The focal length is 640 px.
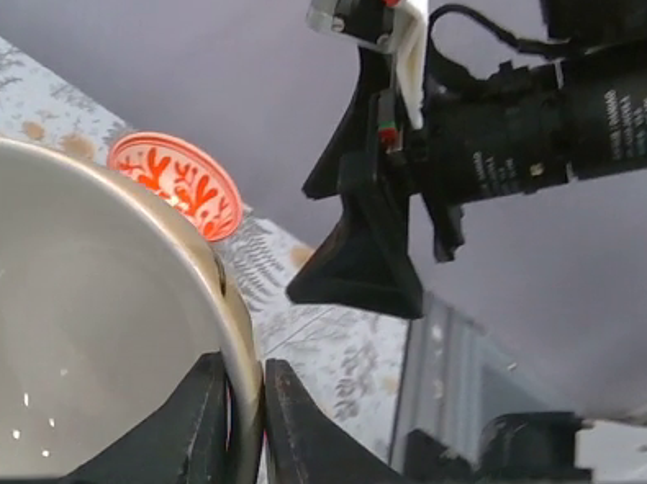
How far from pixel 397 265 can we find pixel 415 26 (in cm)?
10.8

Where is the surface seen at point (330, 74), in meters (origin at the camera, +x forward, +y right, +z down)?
(0.596, 0.004, -0.150)

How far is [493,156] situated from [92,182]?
0.22m

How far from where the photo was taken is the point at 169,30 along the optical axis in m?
0.59

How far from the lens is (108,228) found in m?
0.14

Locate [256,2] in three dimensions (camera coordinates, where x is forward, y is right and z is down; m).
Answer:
(0.571, -0.059, -0.208)

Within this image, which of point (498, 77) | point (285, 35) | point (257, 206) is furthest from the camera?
point (257, 206)

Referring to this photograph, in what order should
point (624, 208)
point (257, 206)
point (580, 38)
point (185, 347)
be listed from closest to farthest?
point (185, 347), point (580, 38), point (624, 208), point (257, 206)

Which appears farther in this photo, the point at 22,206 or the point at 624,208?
the point at 624,208

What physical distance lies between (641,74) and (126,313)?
0.762 ft

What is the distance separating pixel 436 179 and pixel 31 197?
0.21m

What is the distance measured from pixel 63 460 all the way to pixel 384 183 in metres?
0.17

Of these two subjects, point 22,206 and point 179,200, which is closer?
point 22,206

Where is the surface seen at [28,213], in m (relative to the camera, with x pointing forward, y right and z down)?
(0.140, -0.067, -0.007)

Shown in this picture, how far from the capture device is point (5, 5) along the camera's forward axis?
60.3 cm

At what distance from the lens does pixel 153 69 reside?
617mm

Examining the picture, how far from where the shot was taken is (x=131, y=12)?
0.59 meters

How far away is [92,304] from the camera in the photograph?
15.7 cm

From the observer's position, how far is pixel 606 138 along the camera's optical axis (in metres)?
0.29

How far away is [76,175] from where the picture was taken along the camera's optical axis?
11.9 cm

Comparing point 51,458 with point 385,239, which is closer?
point 51,458

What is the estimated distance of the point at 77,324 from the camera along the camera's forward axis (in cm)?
15.9

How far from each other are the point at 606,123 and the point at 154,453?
0.26 metres
